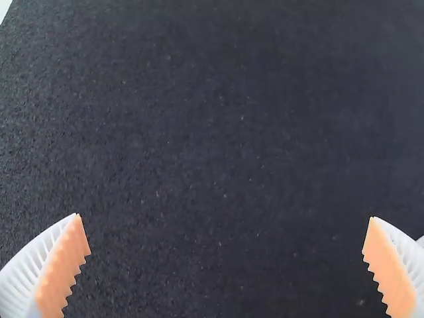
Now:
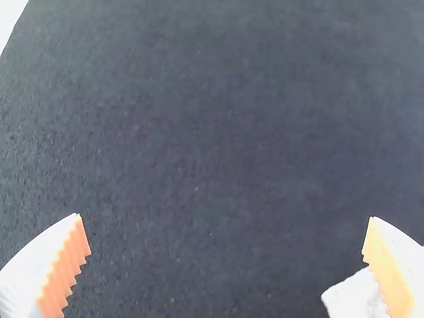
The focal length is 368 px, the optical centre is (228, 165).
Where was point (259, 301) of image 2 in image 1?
[317, 249]
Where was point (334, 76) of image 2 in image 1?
[375, 13]
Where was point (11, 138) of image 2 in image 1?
[22, 75]
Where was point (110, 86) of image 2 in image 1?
[137, 14]
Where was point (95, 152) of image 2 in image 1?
[120, 82]
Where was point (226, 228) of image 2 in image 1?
[277, 163]
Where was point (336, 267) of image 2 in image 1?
[397, 210]
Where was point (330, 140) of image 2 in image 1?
[379, 74]
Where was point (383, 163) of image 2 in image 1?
out of view
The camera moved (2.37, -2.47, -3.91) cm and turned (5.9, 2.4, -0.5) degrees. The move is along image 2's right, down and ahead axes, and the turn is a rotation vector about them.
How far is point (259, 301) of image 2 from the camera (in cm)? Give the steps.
Same point in image 1: (317, 249)
Lens distortion: too large to triangulate
Estimated depth ≈ 25.5 cm
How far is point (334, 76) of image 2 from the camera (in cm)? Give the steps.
Same point in image 1: (375, 13)
Lens distortion: too large to triangulate
Estimated depth ≈ 38.8 cm
